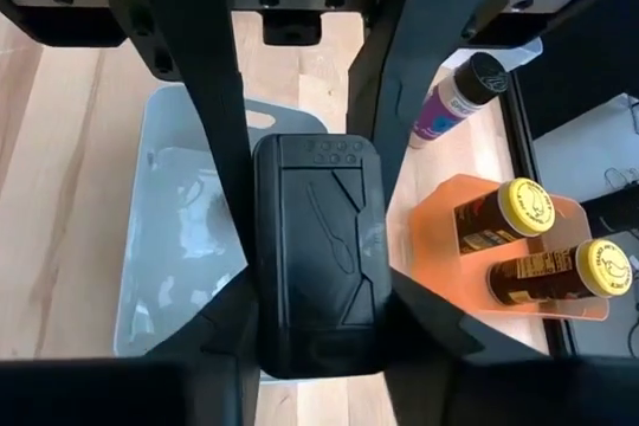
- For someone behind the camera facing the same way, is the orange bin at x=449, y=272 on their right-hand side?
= yes
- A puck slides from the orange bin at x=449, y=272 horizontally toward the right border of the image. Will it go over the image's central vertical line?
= no
